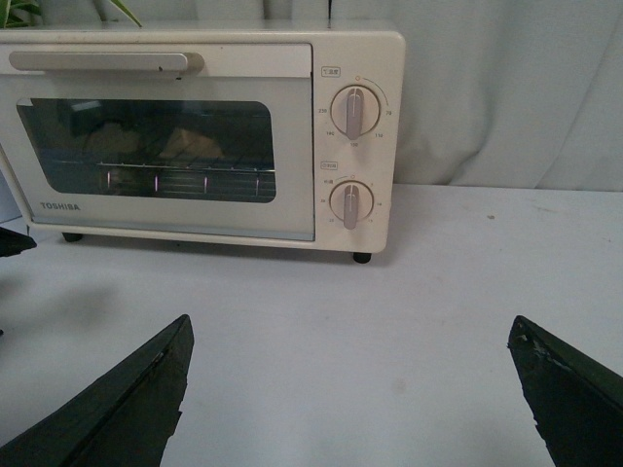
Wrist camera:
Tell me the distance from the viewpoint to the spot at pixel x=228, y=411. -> about 24.8 cm
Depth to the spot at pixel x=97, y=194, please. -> about 36.4 cm
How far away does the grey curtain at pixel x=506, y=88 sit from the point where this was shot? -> about 45.4 cm
